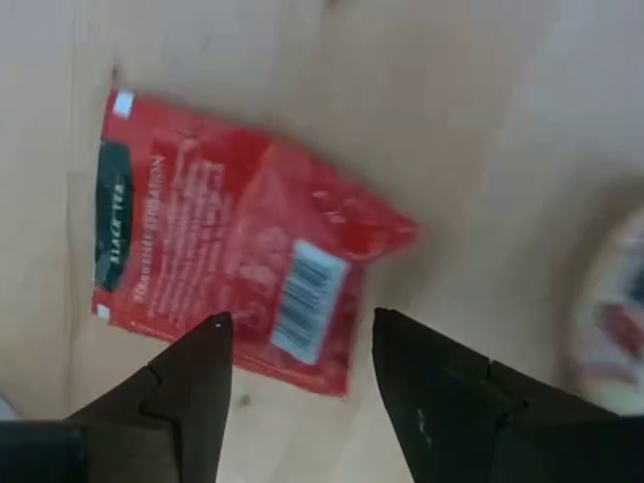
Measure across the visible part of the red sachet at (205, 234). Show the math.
Physical size ≈ 6.8 cm
Edge pixels: (95, 198), (361, 286)
Size in pixels = sqrt((361 - 95)^2 + (286 - 198)^2) = 280 px
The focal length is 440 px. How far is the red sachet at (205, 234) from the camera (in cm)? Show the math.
Distance = focal length * physical size / size in pixels = 440 * 6.8 / 280 = 10.7 cm
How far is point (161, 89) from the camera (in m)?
0.094
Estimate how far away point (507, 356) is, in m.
0.108
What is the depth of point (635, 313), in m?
0.086
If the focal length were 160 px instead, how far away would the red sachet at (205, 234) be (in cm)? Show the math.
Distance = focal length * physical size / size in pixels = 160 * 6.8 / 280 = 3.9 cm
